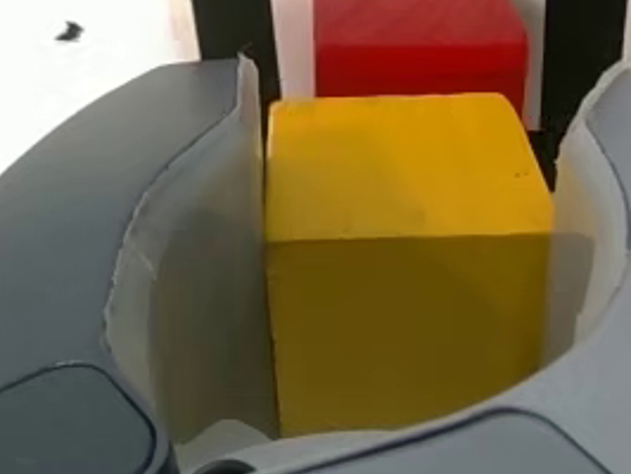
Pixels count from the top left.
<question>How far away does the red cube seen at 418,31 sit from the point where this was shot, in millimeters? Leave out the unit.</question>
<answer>176</answer>
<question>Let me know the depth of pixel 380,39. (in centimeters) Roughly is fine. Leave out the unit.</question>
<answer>17</answer>
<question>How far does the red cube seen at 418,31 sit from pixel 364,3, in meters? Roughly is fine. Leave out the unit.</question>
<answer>0.02</answer>
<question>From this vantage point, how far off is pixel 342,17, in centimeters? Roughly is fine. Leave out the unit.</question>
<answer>18</answer>
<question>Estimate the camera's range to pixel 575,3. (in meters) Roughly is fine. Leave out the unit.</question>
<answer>0.21</answer>
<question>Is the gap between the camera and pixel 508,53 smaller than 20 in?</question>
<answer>yes</answer>
